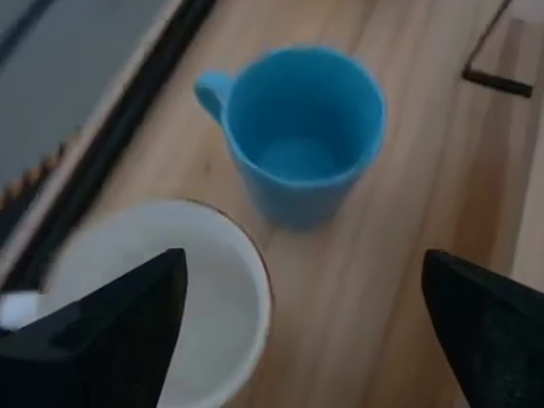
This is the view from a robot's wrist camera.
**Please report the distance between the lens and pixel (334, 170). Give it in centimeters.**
About 30.4 cm.

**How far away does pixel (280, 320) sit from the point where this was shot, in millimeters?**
About 276 mm.

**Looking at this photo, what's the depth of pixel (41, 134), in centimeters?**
About 131.7 cm.

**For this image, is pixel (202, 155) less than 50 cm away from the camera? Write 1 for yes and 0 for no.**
1

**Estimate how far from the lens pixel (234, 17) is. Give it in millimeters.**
About 365 mm.

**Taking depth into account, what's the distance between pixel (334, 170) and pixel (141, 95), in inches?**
About 6.2 in.

